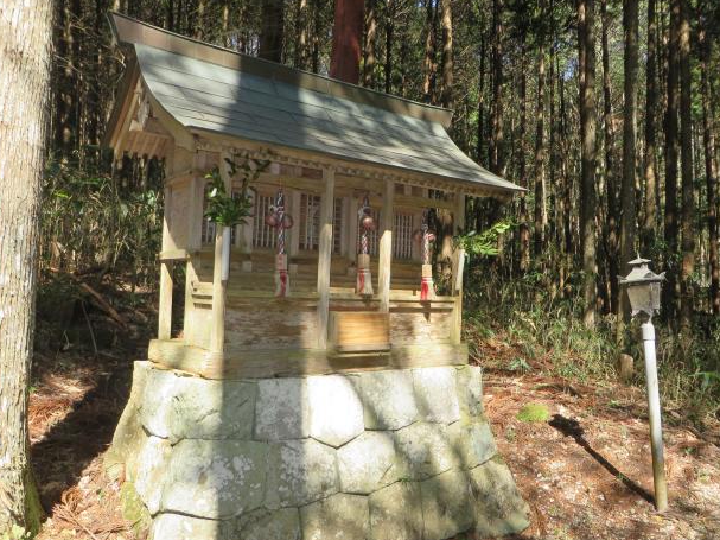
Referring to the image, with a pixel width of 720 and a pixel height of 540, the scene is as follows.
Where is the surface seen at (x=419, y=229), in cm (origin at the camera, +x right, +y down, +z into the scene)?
(67, -46, 618)

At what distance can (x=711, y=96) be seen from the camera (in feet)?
43.6

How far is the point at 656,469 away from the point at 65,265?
293 inches

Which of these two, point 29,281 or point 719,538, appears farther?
point 719,538

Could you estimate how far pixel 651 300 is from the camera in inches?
196

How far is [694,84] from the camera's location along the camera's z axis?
15294mm

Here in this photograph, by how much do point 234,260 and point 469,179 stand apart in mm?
2343

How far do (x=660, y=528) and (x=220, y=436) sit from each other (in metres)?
3.90

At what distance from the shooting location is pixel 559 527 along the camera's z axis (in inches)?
193

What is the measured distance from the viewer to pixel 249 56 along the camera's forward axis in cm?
537

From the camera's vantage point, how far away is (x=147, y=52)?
4716mm

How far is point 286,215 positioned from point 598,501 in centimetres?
398

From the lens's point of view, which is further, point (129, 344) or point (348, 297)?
point (129, 344)

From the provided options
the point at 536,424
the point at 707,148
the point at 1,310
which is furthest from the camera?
the point at 707,148

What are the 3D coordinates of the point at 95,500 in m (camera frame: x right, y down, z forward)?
(-2.11, 1.84, 4.52)

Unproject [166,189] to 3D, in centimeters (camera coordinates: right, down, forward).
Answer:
(-180, -76, 522)

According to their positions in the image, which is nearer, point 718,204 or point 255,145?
point 255,145

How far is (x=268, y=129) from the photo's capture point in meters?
4.42

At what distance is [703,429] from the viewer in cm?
651

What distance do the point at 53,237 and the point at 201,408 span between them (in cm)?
471

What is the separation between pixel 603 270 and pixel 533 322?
248 inches

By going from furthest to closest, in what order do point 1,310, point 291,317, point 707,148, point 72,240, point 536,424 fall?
point 707,148 → point 72,240 → point 536,424 → point 291,317 → point 1,310

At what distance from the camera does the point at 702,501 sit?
5.24m
